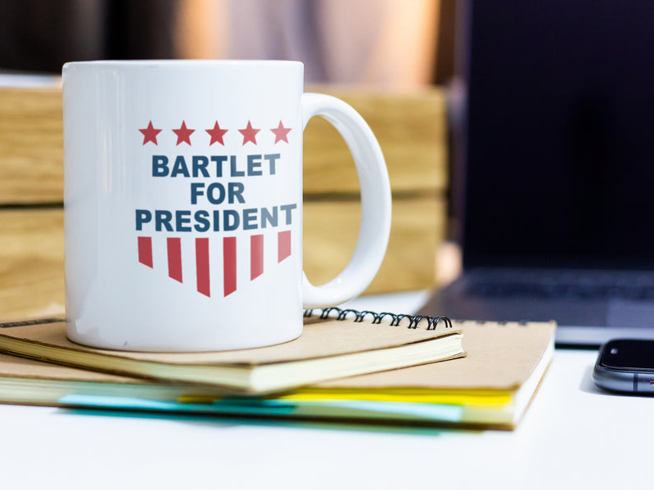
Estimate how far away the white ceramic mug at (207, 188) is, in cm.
39.7
